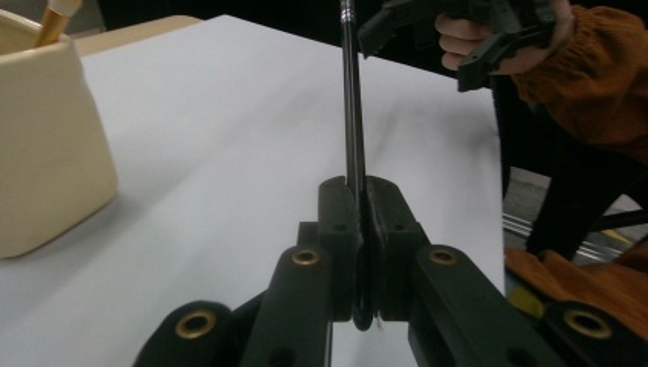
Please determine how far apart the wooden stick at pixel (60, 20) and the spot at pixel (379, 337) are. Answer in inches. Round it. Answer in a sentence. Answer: A string stretched from the wooden stick at pixel (60, 20) to the spot at pixel (379, 337) would measure 9in.
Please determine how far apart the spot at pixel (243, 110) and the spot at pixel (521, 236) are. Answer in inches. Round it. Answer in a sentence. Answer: A string stretched from the spot at pixel (243, 110) to the spot at pixel (521, 236) would measure 48in.
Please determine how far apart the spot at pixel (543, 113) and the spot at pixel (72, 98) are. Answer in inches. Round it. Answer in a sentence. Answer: A string stretched from the spot at pixel (543, 113) to the spot at pixel (72, 98) would measure 17in.
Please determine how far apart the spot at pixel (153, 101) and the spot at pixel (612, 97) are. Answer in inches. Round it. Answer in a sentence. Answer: A string stretched from the spot at pixel (153, 101) to the spot at pixel (612, 97) would measure 18in.
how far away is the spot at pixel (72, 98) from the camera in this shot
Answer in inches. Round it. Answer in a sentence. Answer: The spot at pixel (72, 98) sits 7in from the camera.
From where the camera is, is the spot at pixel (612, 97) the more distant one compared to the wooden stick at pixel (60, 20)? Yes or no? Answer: yes
